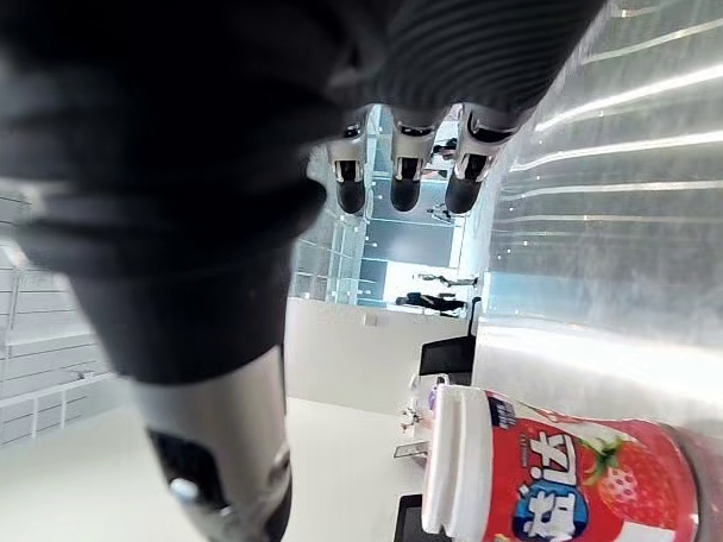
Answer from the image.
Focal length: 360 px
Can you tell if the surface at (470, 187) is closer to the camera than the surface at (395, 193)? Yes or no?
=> yes
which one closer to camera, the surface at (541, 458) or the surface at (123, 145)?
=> surface at (123, 145)
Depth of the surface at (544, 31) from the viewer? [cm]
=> 7.2
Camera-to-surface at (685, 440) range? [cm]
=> 12.7
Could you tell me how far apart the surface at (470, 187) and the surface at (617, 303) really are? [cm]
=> 11.3
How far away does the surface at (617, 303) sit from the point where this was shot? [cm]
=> 20.0
